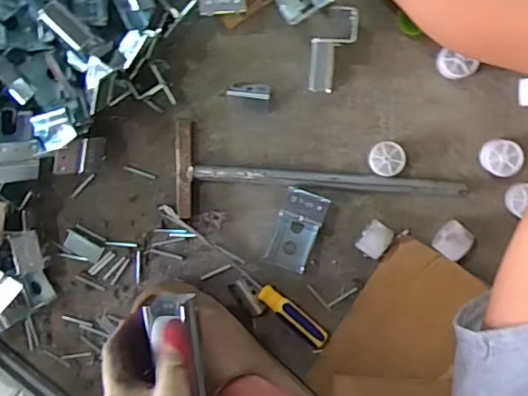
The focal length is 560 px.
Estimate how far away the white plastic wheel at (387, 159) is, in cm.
57.5
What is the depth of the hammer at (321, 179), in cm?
58.8
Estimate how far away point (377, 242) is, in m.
0.57
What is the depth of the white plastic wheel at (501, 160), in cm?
55.9
